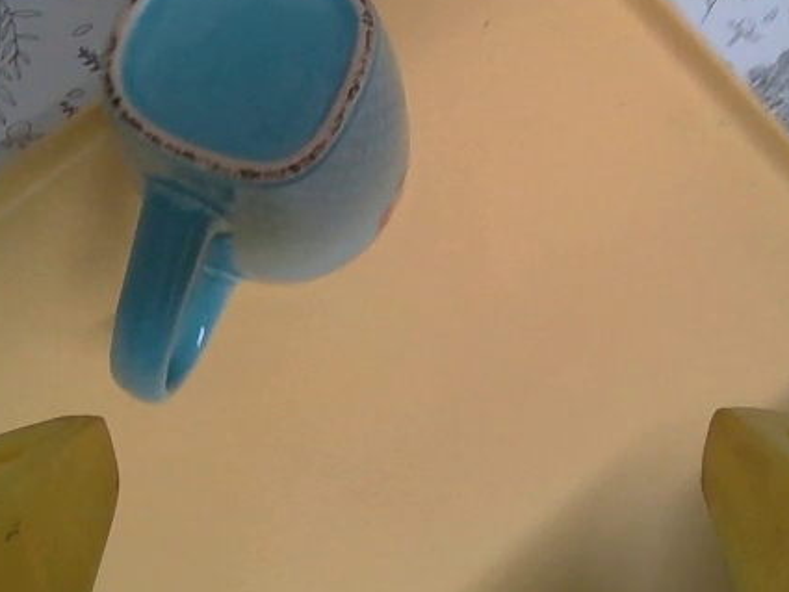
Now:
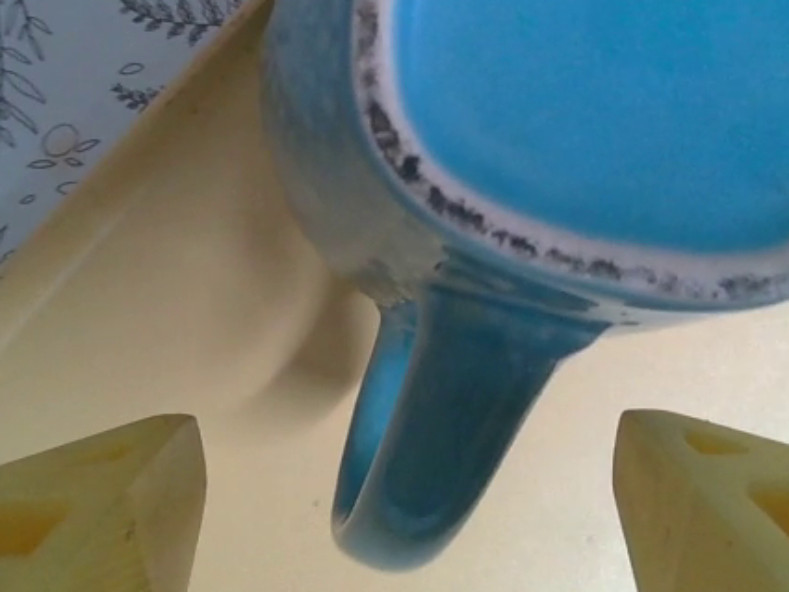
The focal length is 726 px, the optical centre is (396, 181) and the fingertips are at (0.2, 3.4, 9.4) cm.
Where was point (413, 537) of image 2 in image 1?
[150, 354]
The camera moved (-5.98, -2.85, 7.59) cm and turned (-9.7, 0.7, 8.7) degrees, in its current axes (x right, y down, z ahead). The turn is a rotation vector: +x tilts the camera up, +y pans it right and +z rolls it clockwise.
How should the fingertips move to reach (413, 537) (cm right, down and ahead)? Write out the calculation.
In image 1: (150, 354)
Lens distortion: small
Without the rotation = (150, 354) rotated by (9.7, -0.7, -8.7) degrees = (167, 263)
Shift in y = 263 - 537 = -274 px
Pixels from centre = 263 - 181 = 82 px
Depth = (focal length * move down - pixels from centre * move ahead) / shift = (726 * (-2.85) - 82 * 7.59) / (-274) = (-2069.1 - 622.38) / (-274) = -2691.48 / (-274) = 9.8 cm
Right of the camera = (x - centre x) * depth / focal length = (413 - 396) * 9.8 / 726 = 0.2 cm
Down from the camera = (y - centre y) * depth / focal length = (537 - 181) * 9.8 / 726 = 4.8 cm
Offset = (right, down, depth) - fingertips = (0.2, 4.8, 9.8) - (0.2, 3.4, 9.4) = (0.0, 1.4, 0.4) cm
Is that point where the fingertips would close? maybe
